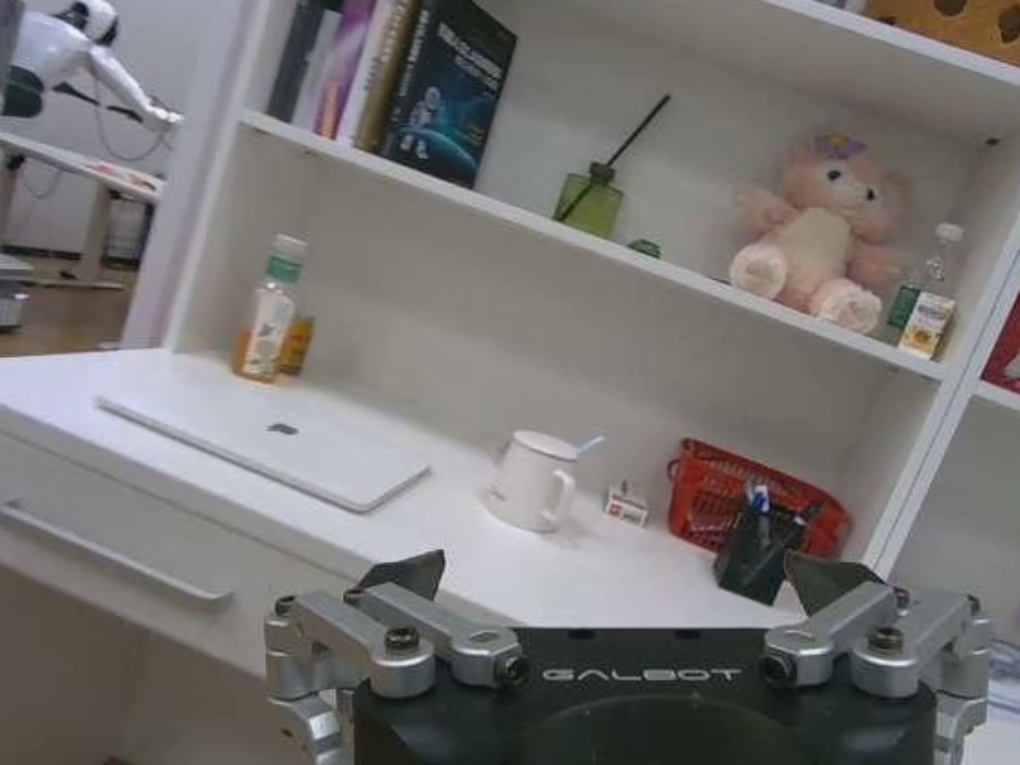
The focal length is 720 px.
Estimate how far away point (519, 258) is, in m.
1.123
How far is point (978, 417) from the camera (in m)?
1.063
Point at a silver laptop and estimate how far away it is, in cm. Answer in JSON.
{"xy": [270, 445], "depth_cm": 74.4}
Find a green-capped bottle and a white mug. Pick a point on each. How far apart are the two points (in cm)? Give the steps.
Green-capped bottle: at (273, 312), depth ≈ 95.3 cm
White mug: at (533, 480), depth ≈ 79.8 cm
Offset in the image plane ≈ 40.9 cm
Depth offset = 95.3 − 79.8 = 15.5 cm
Distance = √(offset in the image plane² + depth offset²) = √(40.9² + 15.5²) = 43.7 cm
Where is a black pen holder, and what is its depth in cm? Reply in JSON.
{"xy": [757, 548], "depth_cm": 84.2}
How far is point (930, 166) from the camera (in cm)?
102.8
